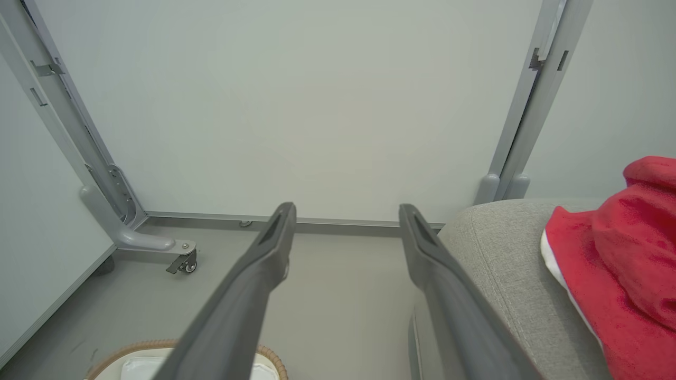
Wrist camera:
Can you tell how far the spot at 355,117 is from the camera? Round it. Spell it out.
fifty-five centimetres
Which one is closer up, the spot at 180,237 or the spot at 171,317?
the spot at 171,317
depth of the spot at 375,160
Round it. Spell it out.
sixty centimetres
